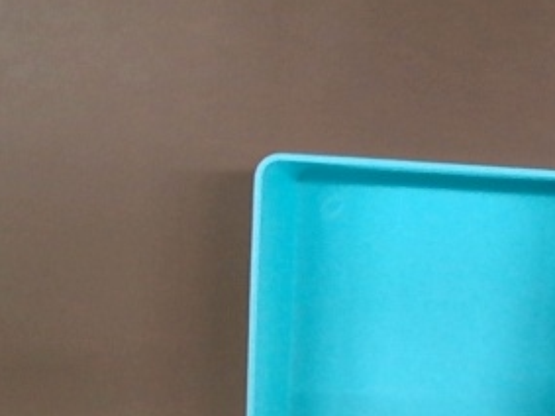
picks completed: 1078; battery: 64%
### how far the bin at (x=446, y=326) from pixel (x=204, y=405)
Estimated: 19.0 centimetres.

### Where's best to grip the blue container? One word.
Rim

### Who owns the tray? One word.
Unknown

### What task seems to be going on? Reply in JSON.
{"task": "unclear"}

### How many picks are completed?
1078 picks

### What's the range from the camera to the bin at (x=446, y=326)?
Roughly 54.3 centimetres from the viewpoint.

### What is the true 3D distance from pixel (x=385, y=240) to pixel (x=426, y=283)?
Roughly 4.4 centimetres.

